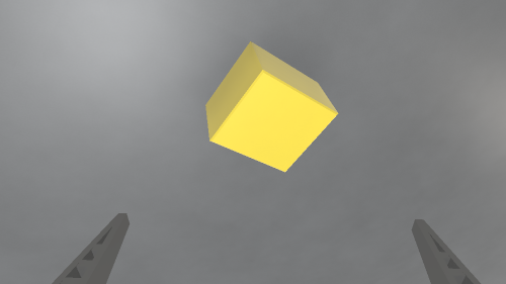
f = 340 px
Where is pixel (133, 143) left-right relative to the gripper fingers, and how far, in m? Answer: 0.092 m left
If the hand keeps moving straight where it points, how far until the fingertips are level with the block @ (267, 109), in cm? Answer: 7.2 cm
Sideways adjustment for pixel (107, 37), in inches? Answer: 3.5 in left
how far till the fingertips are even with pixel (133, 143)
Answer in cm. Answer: 9.5 cm
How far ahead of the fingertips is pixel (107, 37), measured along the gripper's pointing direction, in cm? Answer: 9.0 cm
